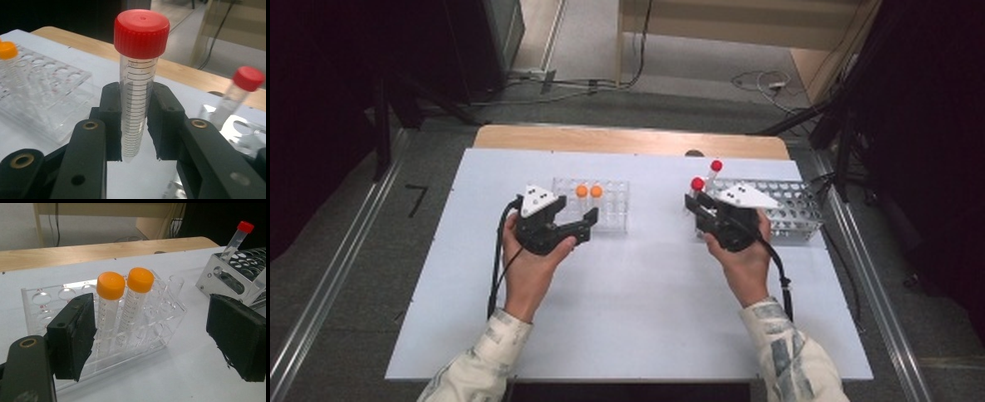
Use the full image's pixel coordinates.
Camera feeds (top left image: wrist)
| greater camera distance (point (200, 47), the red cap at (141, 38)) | point (200, 47) |
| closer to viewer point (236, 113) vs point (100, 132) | point (100, 132) |
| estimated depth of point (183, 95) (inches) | 12.9 |
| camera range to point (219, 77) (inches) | 16.3 |
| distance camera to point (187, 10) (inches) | 116.7 |
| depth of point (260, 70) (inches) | 68.7 |
